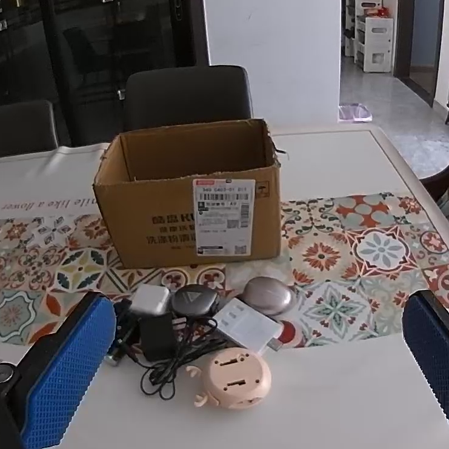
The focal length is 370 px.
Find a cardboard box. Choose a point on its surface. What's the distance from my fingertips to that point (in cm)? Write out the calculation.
Where the fingertips would meet: at (261, 294), depth ≈ 12.9 cm
Cardboard box: at (190, 193), depth ≈ 45.0 cm
Ahead = object depth − fingertip depth = 45.0 − 12.9 = 32.1 cm
Right of the fingertips ≈ -8.4 cm
Down from the fingertips ≈ -3.4 cm
Total distance = √(ahead² + right² + down²) = √(32.1² + (-8.4)² + (-3.4)²) = 33.4 cm
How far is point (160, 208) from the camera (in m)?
0.46
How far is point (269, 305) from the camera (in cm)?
43.2
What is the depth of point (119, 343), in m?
0.39
